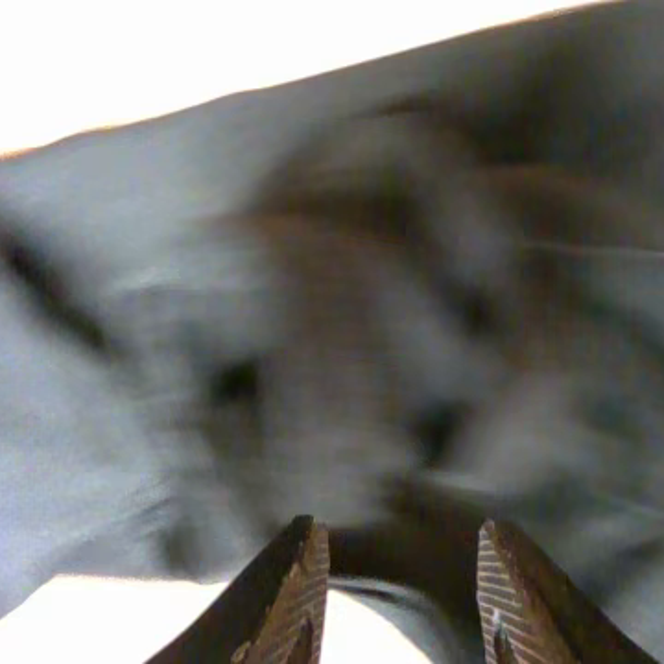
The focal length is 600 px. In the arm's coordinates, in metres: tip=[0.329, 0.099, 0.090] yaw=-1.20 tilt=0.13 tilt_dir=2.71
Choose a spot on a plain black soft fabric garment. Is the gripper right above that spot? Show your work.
Plain black soft fabric garment: at (10, 476)
Spot straight below the gripper: (430, 303)
Offset right in the image ≈ -0.146 m
Offset up in the image ≈ -0.073 m
Image right, in the arm's axes = (cos(yaw), sin(yaw)) = (cos(-1.20), sin(-1.20)) = (0.362, -0.932)
Image up, in the arm's axes = (-sin(yaw), cos(yaw)) = (0.932, 0.362)
Move = offset right × image right + offset up × image up = -0.146 × (0.362, -0.932) + (-0.073) × (0.932, 0.362) = (-0.121, 0.110) m
Goal = tip + move = (0.329, 0.099) + (-0.121, 0.110) = (0.208, 0.209) m
Distance to move = √((-0.121)² + 0.110²) = 0.164 m
Lined up (within 0.02 m)? 0.164 ≥ 0.02, so no
